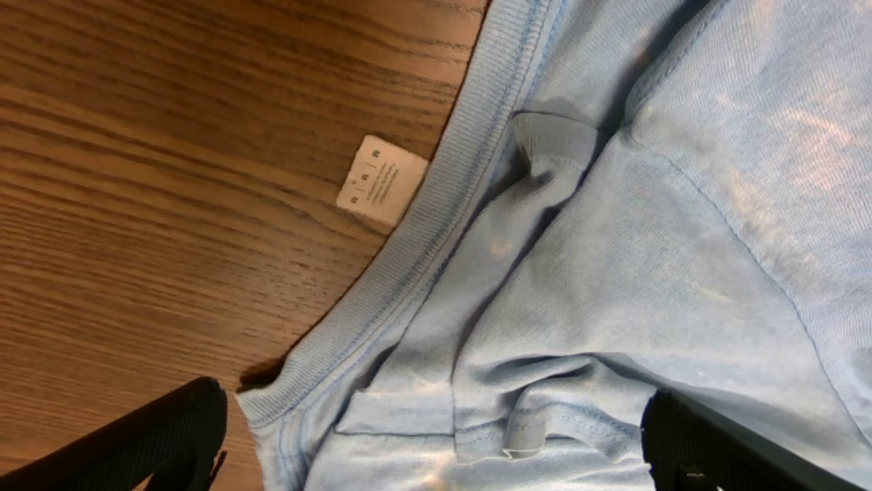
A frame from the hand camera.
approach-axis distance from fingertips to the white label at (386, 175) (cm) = 7.2
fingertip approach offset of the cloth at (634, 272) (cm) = 5.9
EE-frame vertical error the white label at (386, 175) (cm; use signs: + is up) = +2.9
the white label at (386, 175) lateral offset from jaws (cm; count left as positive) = +1.6
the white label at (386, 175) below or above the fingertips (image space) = above
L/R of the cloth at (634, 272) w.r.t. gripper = right
